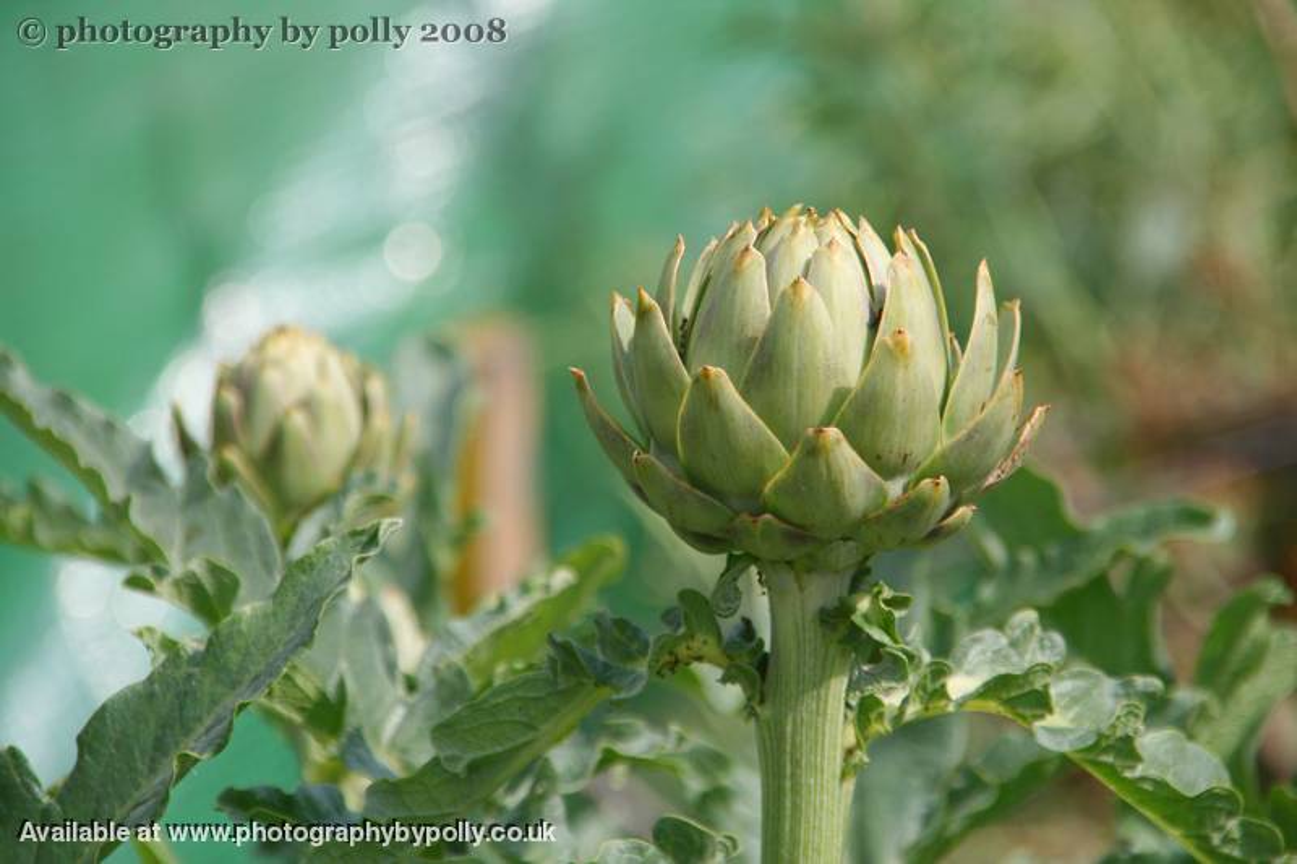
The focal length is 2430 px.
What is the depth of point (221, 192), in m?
1.391
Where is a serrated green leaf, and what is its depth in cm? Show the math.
Location: (198, 696)
Opposite edges: (59, 851), (389, 524)
Apparent size = √((389 − 59)² + (851 − 524)²) = 465 px
True size ≈ 11.5 cm
Distance from the camera = focal length × true size ÷ apparent size = 2430 × 11.5 ÷ 465 = 60.1 cm
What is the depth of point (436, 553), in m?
0.797
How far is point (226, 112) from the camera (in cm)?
141.4
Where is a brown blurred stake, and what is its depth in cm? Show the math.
Location: (496, 462)
Opposite edges: (490, 592), (506, 323)
Apparent size = √((506 − 490)² + (592 − 323)²) = 269 px
True size ≈ 13.6 cm
Distance from the camera = focal length × true size ÷ apparent size = 2430 × 13.6 ÷ 269 = 122.9 cm
